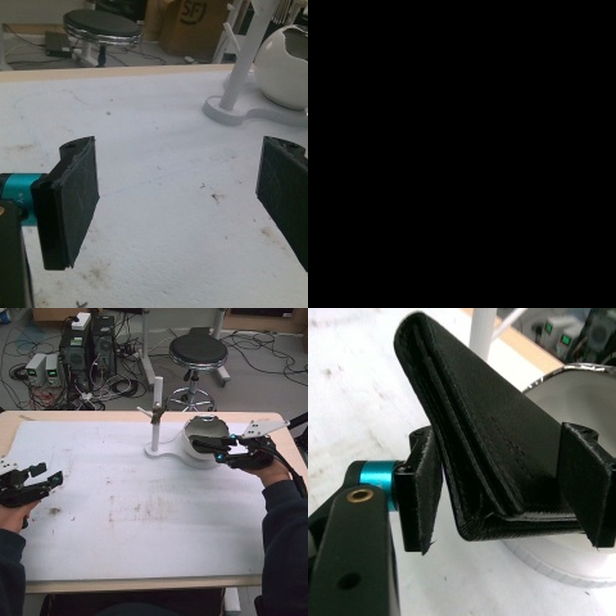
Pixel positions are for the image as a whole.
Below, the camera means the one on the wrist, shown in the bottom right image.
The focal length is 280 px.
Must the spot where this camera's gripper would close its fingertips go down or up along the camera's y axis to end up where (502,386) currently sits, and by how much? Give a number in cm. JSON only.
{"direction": "up", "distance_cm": 4.2}

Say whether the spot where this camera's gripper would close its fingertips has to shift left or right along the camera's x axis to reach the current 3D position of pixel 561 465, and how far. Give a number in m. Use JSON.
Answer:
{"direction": "right", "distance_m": 0.025}

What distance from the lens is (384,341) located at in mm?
388

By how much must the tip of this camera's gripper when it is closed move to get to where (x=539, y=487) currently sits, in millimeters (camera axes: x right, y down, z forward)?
(15, 3, -4)

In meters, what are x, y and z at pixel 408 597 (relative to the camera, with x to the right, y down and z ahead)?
(-0.036, 0.093, 0.194)

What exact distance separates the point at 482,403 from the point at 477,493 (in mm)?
36

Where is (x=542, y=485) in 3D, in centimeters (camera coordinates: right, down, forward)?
(3.2, 0.9, 11.0)

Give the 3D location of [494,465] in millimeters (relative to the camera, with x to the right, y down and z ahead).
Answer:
(12, 1, 98)

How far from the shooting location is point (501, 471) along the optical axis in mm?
98

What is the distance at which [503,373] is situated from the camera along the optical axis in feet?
1.207

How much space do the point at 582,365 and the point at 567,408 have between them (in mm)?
42

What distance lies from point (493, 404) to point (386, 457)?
173 millimetres

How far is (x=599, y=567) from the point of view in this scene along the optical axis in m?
0.205

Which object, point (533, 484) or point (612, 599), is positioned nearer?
point (533, 484)

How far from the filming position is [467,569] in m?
0.209

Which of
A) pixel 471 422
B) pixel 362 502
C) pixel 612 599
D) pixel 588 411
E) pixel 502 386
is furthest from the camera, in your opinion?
pixel 588 411

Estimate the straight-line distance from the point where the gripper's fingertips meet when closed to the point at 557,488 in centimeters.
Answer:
2.6

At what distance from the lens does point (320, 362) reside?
0.347 meters

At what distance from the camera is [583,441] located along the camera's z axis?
92 millimetres

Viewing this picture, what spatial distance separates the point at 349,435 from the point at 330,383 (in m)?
0.088

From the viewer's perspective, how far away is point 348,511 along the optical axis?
0.068m

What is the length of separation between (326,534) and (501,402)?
8.9 centimetres

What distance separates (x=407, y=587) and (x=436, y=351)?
0.533ft

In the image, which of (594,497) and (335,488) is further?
(335,488)

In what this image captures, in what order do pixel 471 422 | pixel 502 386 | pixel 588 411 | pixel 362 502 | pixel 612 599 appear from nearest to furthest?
pixel 362 502, pixel 471 422, pixel 502 386, pixel 612 599, pixel 588 411

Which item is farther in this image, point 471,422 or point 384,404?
point 384,404

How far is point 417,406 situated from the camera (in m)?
0.314
